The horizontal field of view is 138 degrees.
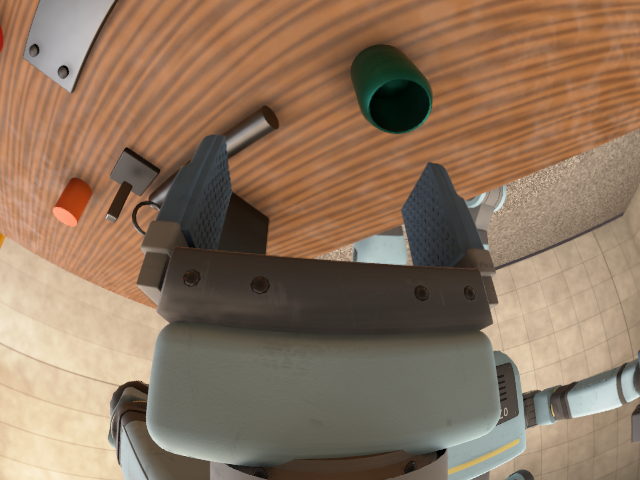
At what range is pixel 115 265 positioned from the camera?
53.7 centimetres

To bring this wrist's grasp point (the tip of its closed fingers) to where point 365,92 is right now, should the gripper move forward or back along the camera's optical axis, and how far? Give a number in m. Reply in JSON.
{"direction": "forward", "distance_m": 0.043}

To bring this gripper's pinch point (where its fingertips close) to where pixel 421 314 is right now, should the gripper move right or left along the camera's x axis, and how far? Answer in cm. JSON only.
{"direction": "right", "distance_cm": 2.4}

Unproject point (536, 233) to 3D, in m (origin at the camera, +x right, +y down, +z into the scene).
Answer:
(1.896, -0.057, 1.787)

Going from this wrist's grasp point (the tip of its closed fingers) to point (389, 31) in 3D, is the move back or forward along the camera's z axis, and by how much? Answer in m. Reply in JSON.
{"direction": "forward", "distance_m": 0.048}

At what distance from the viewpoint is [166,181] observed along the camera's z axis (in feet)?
0.978

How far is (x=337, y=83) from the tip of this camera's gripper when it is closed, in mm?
152

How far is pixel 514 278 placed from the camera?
7.253 feet

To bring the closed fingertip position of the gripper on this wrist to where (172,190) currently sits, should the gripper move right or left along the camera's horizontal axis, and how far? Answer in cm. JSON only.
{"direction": "left", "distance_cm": 5.5}

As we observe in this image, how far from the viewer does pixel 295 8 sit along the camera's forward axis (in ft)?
0.520

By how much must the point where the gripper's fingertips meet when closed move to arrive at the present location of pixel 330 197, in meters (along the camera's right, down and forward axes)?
(0.012, -0.027, 0.237)

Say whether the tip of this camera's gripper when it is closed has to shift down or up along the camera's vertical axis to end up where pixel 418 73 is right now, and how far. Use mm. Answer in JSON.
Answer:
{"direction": "up", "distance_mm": 88}

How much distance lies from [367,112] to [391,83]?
76mm

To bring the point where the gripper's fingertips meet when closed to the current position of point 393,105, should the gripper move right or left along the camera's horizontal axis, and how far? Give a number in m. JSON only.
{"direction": "right", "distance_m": 0.067}

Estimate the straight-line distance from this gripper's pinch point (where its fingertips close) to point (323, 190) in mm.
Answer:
228

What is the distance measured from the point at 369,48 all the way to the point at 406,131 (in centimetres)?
8.5

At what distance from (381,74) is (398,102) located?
0.072 metres

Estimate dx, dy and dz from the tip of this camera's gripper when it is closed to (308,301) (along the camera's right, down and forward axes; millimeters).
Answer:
(-5, 47, -64)

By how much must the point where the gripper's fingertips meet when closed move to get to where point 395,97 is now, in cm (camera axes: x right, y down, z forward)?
(7.1, -10.7, 10.0)

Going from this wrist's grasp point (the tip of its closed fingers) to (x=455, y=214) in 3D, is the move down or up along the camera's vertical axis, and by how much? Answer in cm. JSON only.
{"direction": "down", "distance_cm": 2.2}
